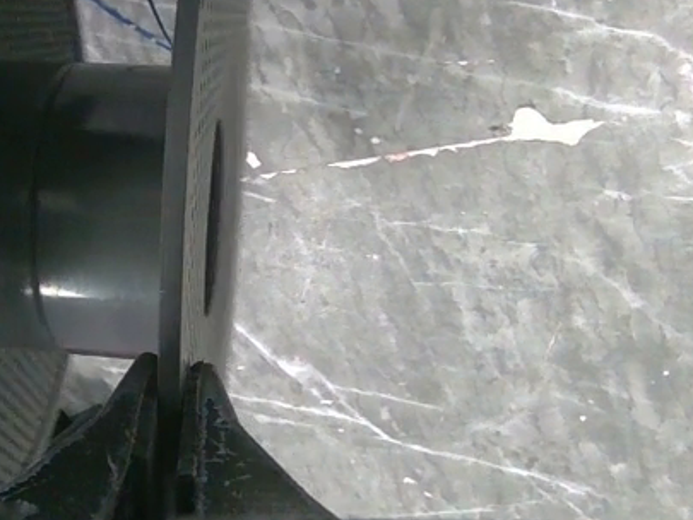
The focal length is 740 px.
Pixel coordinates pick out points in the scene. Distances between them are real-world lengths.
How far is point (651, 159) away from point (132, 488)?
299 mm

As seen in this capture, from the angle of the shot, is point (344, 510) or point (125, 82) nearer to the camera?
point (125, 82)

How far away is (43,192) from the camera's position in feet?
0.511

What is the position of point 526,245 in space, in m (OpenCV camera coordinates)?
(0.080, -0.006, 0.358)

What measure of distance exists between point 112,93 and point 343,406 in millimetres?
285

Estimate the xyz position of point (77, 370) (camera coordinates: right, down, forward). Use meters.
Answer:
(-0.170, 0.070, 0.446)

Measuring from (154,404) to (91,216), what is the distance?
6.1cm

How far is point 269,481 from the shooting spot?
85 millimetres

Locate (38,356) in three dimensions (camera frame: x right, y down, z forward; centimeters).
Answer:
(-8.9, 2.8, 20.2)

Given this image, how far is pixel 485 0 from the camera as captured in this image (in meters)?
0.315

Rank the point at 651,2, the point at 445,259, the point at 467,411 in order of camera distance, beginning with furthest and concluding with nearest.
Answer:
the point at 467,411
the point at 445,259
the point at 651,2

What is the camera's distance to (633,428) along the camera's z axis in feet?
1.281

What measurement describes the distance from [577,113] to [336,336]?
0.158m

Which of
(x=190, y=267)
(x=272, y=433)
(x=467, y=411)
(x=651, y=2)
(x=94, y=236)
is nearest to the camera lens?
(x=190, y=267)

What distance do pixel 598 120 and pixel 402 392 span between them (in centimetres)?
16.7

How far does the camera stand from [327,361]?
16.06 inches

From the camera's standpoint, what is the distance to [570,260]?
0.358 metres

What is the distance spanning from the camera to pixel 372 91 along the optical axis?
0.339 m

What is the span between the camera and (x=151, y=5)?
1.109ft

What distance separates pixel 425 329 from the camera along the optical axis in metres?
0.388

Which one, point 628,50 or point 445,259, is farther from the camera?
point 445,259

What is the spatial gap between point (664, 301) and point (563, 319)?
4.2 centimetres

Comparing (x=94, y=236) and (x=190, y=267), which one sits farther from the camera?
(x=94, y=236)
